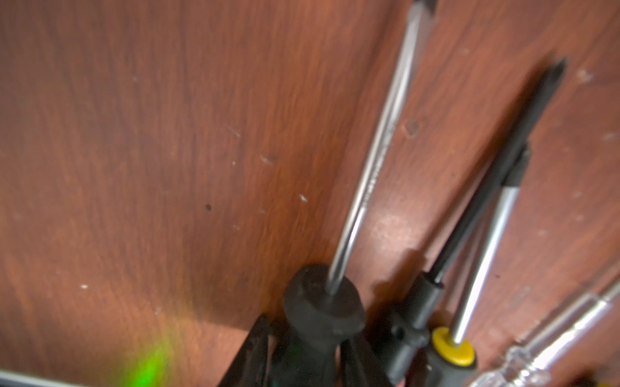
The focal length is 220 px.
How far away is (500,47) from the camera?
5.5 centimetres

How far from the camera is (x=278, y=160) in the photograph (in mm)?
67

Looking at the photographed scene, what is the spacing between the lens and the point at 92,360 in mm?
107

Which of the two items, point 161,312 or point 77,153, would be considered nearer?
point 77,153

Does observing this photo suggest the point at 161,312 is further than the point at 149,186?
Yes

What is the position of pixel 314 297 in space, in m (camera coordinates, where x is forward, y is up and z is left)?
(0.072, -0.031, -0.003)

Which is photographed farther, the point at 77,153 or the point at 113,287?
the point at 113,287

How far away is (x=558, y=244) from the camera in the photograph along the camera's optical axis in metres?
0.078

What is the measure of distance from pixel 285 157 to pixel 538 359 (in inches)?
5.53

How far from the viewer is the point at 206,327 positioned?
98mm

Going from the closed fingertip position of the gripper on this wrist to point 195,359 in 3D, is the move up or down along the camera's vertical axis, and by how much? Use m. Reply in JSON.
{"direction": "down", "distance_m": 0.023}

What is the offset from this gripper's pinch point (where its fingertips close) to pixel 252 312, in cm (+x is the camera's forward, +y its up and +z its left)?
(0.0, 0.5, 2.2)

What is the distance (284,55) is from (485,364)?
0.507ft

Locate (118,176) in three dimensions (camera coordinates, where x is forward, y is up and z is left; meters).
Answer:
(0.070, 0.007, 0.060)

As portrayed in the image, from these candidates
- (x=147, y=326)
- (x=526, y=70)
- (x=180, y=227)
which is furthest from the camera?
(x=147, y=326)

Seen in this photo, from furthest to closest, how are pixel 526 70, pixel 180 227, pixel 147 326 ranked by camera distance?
pixel 147 326, pixel 180 227, pixel 526 70

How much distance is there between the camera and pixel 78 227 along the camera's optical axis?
3.07 inches

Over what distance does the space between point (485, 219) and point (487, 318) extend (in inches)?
1.94

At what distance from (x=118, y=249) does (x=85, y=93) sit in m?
0.051

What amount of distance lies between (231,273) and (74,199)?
0.189ft

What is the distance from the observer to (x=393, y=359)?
8.4 cm

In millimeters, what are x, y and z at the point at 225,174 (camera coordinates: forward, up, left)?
(69, 7, 26)

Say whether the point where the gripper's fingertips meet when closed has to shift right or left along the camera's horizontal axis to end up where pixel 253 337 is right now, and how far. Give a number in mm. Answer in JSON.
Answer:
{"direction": "left", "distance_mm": 18}

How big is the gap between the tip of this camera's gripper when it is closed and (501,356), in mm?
97

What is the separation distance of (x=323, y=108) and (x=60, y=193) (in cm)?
9.1

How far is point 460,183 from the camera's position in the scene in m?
0.069

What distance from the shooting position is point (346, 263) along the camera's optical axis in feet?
0.236
